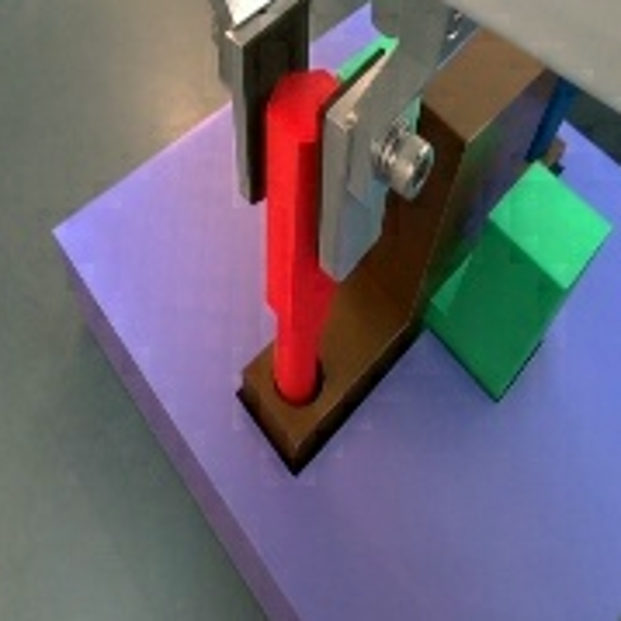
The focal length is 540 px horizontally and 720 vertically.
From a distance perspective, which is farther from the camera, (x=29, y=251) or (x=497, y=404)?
(x=29, y=251)

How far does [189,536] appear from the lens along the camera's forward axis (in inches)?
9.16

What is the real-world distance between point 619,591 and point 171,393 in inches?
6.50

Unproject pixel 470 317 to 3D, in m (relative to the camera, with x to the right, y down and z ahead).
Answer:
(0.059, 0.002, 0.205)

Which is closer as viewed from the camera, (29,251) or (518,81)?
(518,81)

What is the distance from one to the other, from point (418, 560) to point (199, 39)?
30.1 cm

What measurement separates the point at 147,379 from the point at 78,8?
27.3 cm

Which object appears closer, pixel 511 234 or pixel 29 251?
pixel 511 234

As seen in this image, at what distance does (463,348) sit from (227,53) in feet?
0.421

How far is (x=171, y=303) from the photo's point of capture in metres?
0.219

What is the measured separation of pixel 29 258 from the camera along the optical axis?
0.285 metres

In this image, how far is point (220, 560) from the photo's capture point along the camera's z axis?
23.0cm

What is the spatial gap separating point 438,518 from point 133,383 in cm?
13.1

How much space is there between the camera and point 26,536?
22.5 centimetres

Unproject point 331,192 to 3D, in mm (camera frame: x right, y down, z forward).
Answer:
(5, -22, 134)

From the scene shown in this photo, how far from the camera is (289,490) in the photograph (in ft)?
0.625

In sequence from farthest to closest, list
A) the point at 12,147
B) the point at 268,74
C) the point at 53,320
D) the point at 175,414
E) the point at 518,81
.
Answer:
the point at 12,147 > the point at 53,320 > the point at 175,414 > the point at 518,81 > the point at 268,74

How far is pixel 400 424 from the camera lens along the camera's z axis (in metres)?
0.206

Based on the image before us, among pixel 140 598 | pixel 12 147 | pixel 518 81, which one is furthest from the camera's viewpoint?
pixel 12 147

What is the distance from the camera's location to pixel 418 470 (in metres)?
0.199

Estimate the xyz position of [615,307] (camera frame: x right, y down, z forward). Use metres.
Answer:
(0.131, -0.001, 0.240)

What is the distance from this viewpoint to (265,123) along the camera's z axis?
5.65 inches

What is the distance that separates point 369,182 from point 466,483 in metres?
0.110
